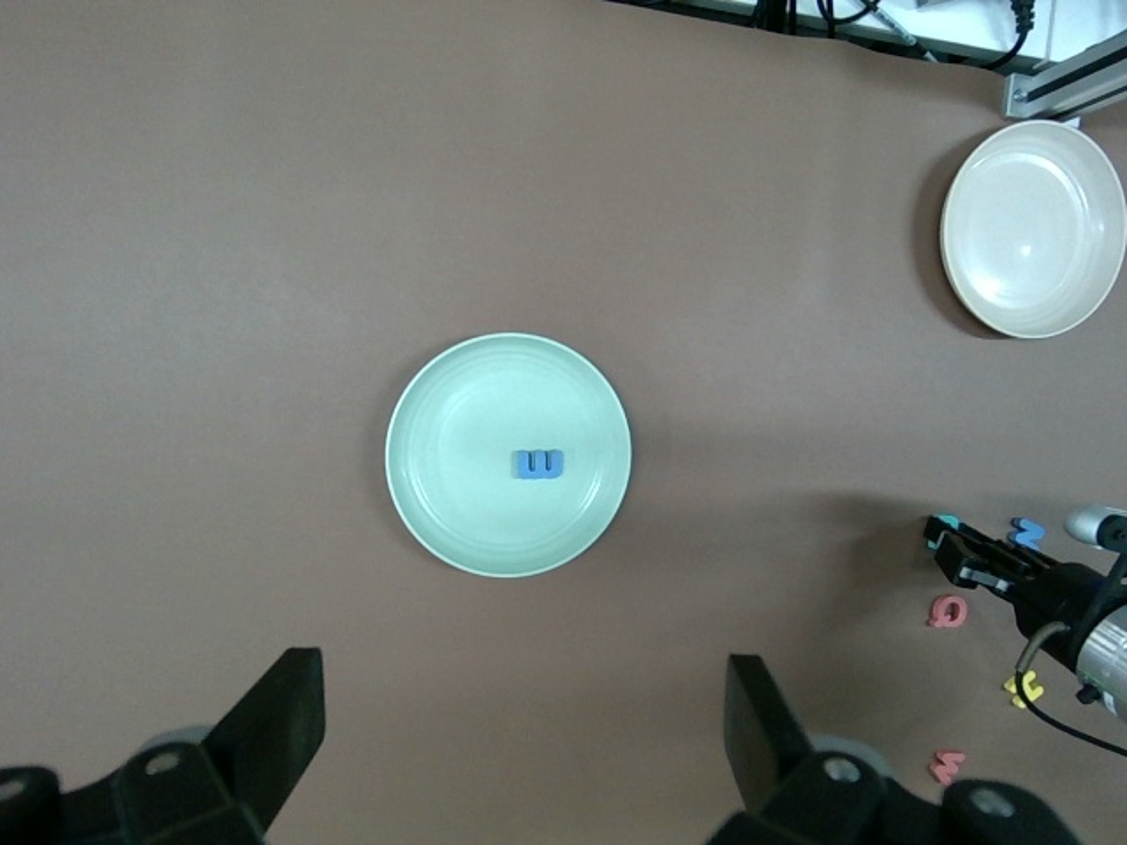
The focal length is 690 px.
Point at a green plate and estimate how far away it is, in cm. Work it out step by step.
Location: (508, 455)
Edge pixels: (386, 455), (631, 455)
Size in pixels = 631 - 386 = 245 px
Actual size: about 20.0 cm
Depth = focal length * actual size / size in pixels = 690 * 20.0 / 245 = 56.3 cm
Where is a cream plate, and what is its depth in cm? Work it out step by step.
Location: (1032, 229)
Edge pixels: (1032, 120), (1032, 338)
Size in pixels = 338 - 120 = 218 px
Actual size: about 20.0 cm
Depth = focal length * actual size / size in pixels = 690 * 20.0 / 218 = 63.3 cm
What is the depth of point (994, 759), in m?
0.698
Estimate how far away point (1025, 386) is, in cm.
67.0
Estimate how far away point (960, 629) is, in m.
0.677
